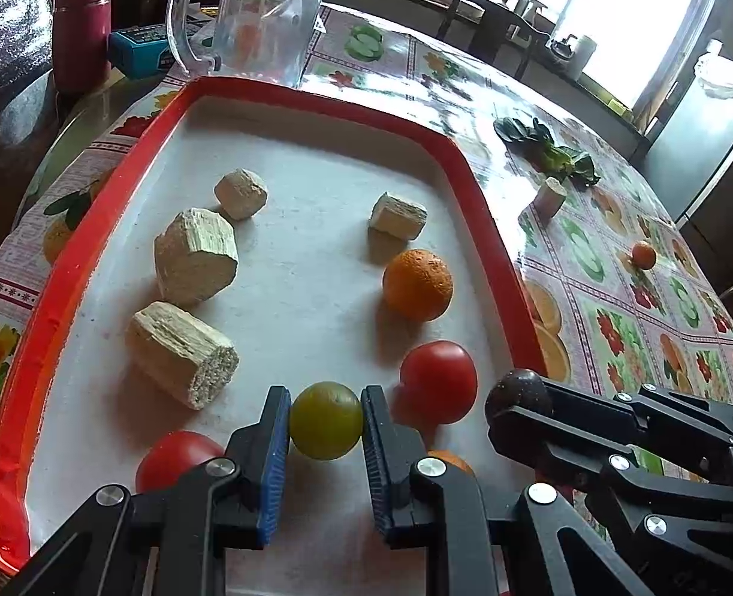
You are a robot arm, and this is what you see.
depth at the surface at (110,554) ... 42 millimeters
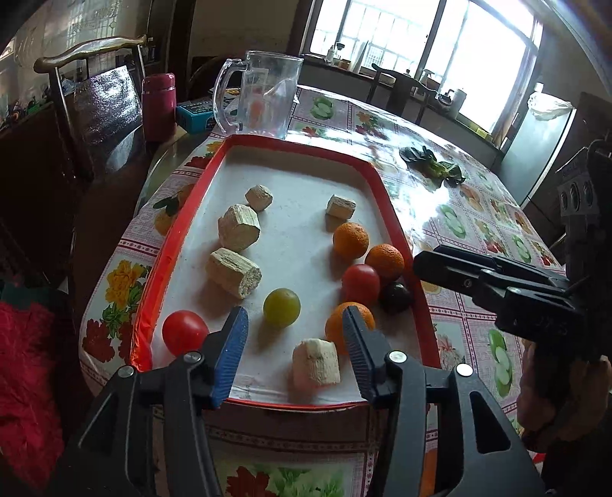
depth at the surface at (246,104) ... 274 millimeters
